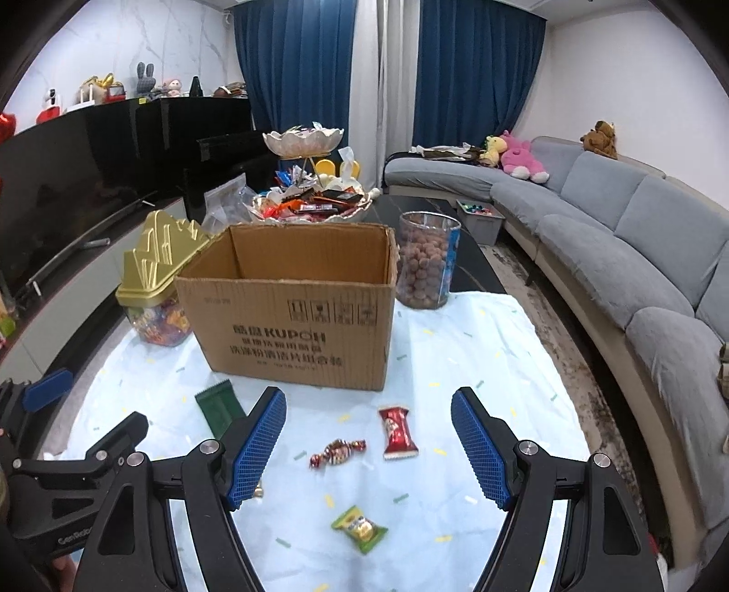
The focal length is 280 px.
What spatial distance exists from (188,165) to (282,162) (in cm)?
115.1

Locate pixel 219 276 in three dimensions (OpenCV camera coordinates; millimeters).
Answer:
(-205, -50, 344)

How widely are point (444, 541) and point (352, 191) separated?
0.670 m

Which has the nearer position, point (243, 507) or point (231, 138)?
point (243, 507)

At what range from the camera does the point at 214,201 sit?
522mm

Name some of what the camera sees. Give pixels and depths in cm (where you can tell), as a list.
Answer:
- twisted red-brown candy (337, 453): 24.7 cm
- dark green packet (218, 407): 28.6 cm
- grey sofa (614, 237)
- open cardboard box (291, 310): 25.5 cm
- tiered snack bowl (315, 200): 58.3 cm
- gold-lidded candy jar (157, 283): 32.0 cm

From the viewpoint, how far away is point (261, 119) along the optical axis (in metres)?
2.121

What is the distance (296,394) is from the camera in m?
0.321

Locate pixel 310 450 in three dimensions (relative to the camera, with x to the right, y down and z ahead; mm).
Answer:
(-61, 143, 264)

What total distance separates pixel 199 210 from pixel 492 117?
2.632m

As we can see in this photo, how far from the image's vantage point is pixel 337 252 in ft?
1.228

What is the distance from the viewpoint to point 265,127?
216.5 centimetres

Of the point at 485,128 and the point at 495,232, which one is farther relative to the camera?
the point at 485,128

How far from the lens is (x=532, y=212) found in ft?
3.823

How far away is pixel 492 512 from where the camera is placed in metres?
0.203

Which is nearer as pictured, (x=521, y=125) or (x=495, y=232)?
(x=495, y=232)

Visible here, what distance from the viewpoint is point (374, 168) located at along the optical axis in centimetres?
233.7

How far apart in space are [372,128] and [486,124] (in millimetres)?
1095
